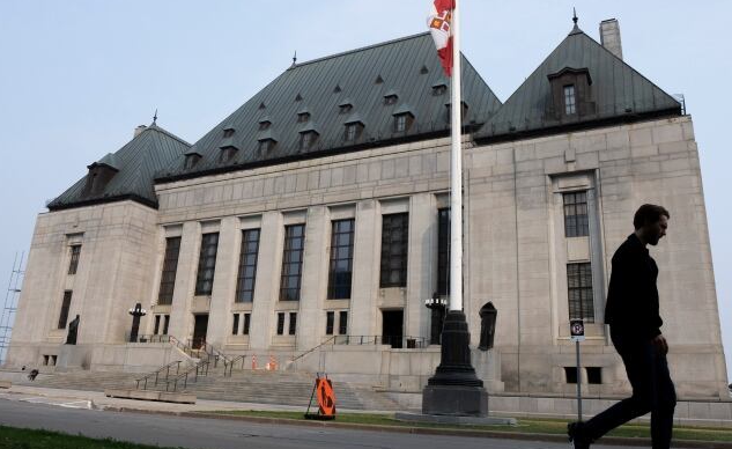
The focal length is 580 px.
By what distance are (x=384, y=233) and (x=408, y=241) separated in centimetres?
246

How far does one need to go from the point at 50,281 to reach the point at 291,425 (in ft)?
140

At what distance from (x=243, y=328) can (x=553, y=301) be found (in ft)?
71.7

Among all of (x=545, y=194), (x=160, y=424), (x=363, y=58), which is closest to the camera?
(x=160, y=424)

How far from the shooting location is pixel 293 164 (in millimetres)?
43216

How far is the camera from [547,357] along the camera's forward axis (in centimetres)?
2973

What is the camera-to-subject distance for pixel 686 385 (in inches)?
1043

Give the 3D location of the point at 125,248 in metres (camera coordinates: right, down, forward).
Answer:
(-18.79, 1.84, 45.64)

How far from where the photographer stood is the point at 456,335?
17.0 meters

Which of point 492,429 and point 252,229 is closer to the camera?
point 492,429

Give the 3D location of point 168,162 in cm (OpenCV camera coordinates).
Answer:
(-1842, -578, 5426)

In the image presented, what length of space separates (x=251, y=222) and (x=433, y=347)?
767 inches

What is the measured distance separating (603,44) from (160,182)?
36.3 meters

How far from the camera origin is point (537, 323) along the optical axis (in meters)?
30.5

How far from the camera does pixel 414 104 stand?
136 ft

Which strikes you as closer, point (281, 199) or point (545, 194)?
point (545, 194)

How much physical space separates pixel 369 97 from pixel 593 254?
2203 cm

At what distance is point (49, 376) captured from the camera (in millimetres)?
38493

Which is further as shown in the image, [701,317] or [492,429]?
[701,317]

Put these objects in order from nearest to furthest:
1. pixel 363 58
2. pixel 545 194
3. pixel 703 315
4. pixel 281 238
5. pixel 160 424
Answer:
pixel 160 424
pixel 703 315
pixel 545 194
pixel 281 238
pixel 363 58

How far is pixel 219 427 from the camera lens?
39.2 feet

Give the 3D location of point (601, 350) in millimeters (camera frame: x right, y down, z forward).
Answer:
(11735, 6230, 28957)

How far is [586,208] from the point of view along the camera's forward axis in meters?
32.0
